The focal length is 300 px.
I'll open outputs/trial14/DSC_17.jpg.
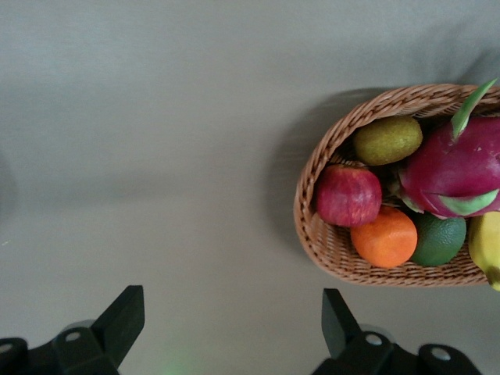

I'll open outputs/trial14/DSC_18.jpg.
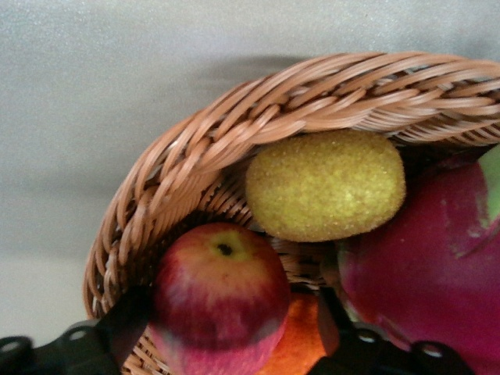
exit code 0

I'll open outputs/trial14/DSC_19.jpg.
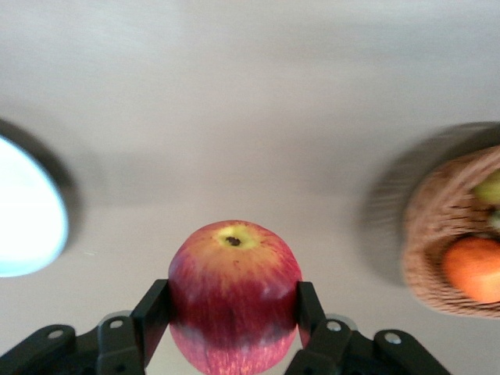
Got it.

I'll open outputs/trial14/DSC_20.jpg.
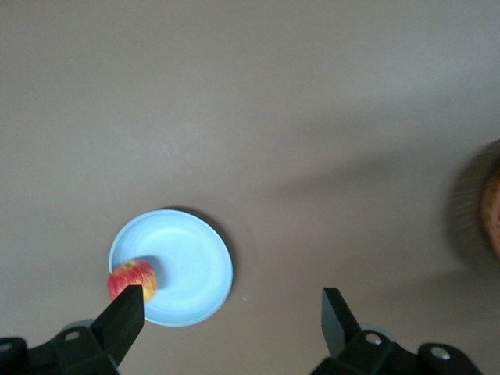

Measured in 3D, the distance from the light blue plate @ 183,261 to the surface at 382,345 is 44.2 centimeters.
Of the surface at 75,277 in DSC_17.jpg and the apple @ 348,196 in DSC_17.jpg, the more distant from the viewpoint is the surface at 75,277 in DSC_17.jpg.
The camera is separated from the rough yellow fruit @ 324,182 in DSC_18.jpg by 11.2 centimeters.
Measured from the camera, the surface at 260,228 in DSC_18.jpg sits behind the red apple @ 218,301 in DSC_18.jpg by 5.9 centimeters.
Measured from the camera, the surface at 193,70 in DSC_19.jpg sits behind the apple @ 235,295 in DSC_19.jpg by 17.1 centimeters.
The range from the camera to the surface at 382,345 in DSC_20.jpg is 10.1 centimeters.
